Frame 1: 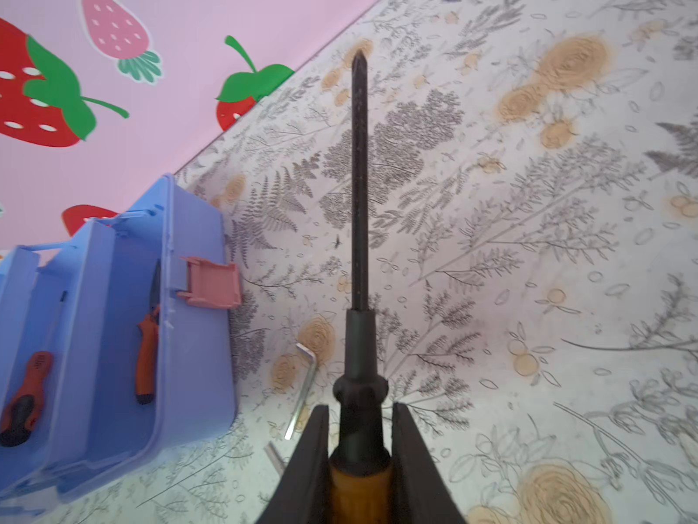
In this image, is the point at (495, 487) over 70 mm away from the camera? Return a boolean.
true

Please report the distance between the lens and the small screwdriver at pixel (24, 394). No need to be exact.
~310 mm

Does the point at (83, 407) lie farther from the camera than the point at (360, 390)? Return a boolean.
true

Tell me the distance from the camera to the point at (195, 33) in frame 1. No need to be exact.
~376 mm

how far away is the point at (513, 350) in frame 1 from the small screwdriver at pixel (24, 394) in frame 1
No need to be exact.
~450 mm

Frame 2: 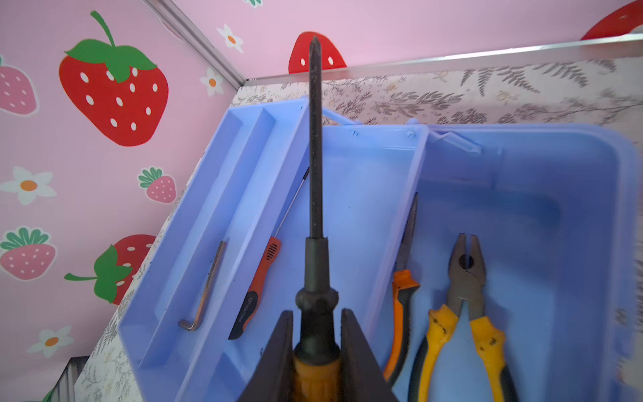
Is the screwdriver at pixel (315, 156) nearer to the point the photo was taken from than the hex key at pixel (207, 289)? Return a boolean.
true

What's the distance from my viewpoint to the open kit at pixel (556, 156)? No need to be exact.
~146 mm

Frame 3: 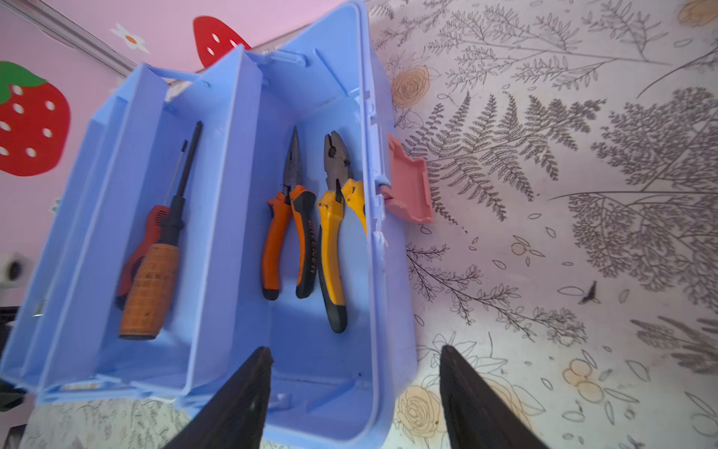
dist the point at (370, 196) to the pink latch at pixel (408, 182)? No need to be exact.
~59 mm

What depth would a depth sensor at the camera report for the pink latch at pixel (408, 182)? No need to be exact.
~181 mm

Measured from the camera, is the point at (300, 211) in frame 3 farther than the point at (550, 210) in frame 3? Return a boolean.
true

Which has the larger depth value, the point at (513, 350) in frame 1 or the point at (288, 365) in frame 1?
the point at (288, 365) in frame 1

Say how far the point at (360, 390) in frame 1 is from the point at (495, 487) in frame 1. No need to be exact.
~137 mm

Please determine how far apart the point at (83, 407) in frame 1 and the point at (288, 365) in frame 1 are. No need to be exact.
~174 mm

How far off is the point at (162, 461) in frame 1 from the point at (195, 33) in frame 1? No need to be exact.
~468 mm

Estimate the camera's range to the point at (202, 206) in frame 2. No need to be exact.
~242 mm

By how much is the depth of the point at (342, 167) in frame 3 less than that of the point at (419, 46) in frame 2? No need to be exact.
86 mm

